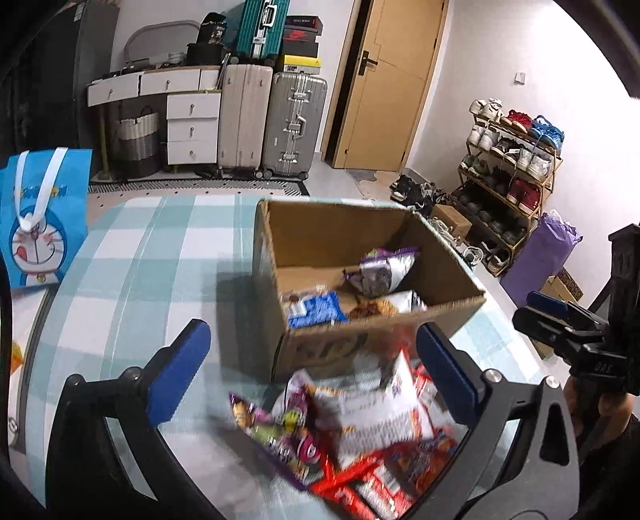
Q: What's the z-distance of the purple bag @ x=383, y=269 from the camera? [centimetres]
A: 33.4 centimetres or so.
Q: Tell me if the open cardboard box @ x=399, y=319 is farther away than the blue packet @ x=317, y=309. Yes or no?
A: no
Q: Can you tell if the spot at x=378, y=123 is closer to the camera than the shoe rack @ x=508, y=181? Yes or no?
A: no
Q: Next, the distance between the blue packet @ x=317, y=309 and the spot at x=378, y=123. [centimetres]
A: Just about 288.6 centimetres.
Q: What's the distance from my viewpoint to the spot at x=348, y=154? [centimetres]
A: It's 269.4 centimetres away.
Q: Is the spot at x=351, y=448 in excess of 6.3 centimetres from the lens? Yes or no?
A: yes
